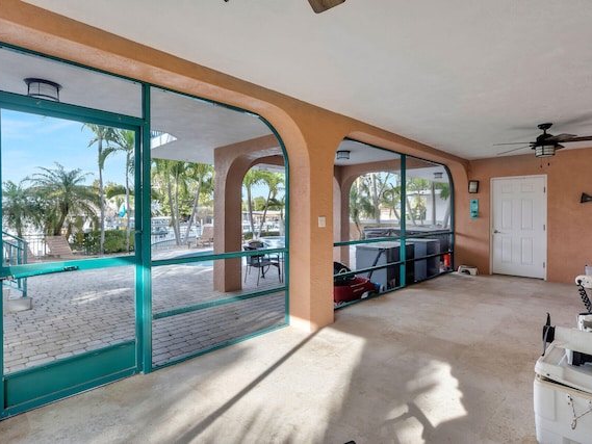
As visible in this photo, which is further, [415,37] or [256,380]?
[256,380]

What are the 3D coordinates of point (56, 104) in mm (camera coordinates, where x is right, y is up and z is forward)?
(-1656, 814, 2327)

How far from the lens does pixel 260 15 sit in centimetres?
199

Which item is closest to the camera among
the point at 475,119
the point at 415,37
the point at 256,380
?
the point at 415,37

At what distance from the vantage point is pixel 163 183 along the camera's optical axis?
3293 millimetres

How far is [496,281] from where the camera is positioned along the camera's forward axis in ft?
20.8

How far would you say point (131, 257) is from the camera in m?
2.71

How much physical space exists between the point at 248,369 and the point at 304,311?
1091mm

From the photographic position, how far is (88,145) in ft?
8.52

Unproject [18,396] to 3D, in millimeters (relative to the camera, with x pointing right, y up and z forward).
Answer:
(-1823, -1148, 2210)

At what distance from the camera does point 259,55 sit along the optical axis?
250cm

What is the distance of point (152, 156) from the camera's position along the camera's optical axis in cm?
299

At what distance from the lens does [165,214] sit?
125 inches

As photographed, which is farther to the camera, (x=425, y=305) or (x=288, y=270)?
(x=425, y=305)

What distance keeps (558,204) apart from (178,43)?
706 cm

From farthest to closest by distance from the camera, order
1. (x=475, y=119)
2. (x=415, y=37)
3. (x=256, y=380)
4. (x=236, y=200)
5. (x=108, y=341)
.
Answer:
(x=236, y=200)
(x=475, y=119)
(x=108, y=341)
(x=256, y=380)
(x=415, y=37)

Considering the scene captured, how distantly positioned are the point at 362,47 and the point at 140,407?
115 inches

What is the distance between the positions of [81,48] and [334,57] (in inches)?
67.9

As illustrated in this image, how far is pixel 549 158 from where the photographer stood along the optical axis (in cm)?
625

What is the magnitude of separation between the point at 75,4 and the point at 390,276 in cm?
535

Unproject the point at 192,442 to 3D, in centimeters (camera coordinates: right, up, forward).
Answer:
(-59, -127, 192)

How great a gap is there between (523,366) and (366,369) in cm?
137

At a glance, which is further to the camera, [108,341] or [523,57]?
[108,341]
